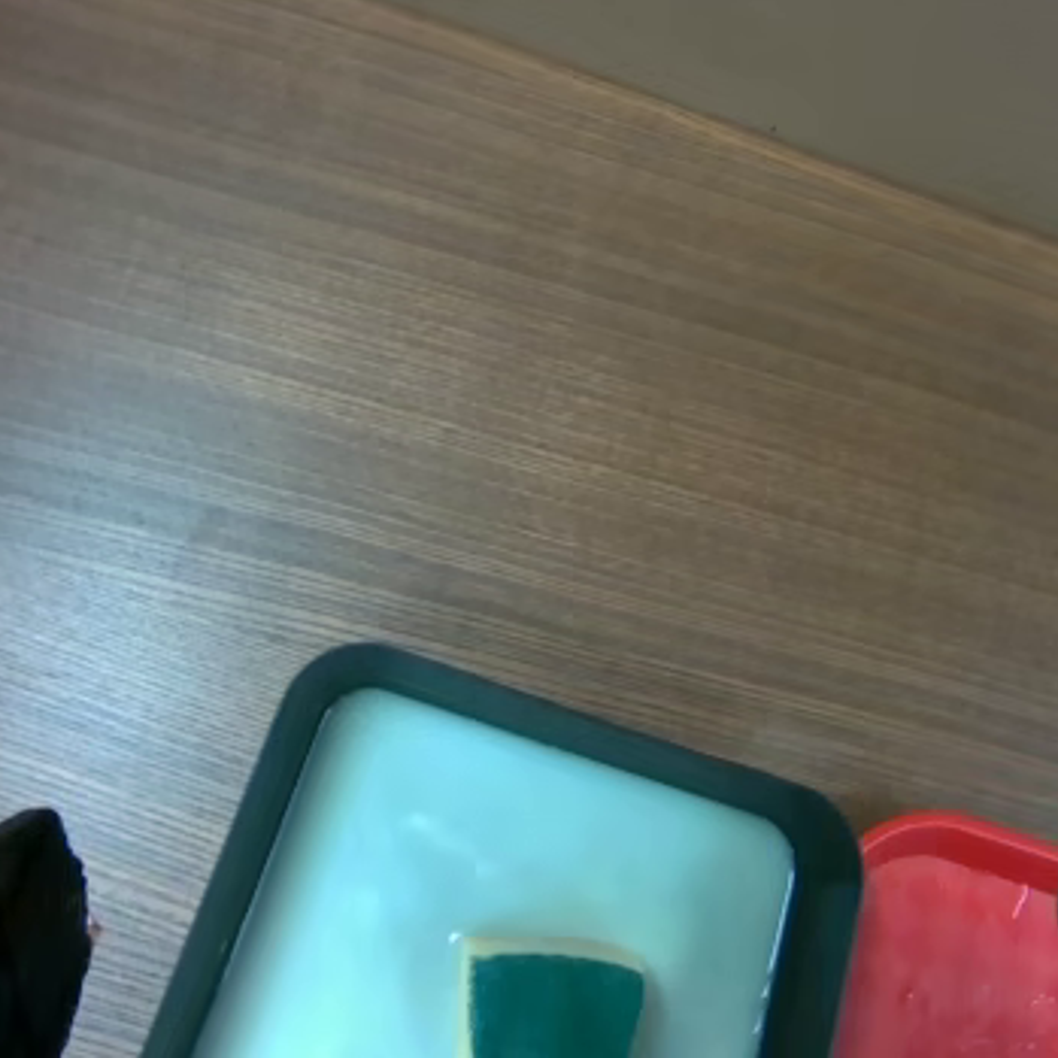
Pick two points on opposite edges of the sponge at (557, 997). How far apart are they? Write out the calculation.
Real size ≈ 5.3 cm
Edges: (465, 997), (644, 997)
Size in the image = 644 - 465 = 179 px
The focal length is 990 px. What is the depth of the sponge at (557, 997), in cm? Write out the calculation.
Depth = focal length * real size / size in the image = 990 * 5.3 / 179 = 29.3 cm
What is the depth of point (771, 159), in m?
0.44
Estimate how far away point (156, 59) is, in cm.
41.7
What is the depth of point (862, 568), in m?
0.38
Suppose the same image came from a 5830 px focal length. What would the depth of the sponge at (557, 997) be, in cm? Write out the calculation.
Depth = focal length * real size / size in the image = 5830 * 5.3 / 179 = 172.6 cm
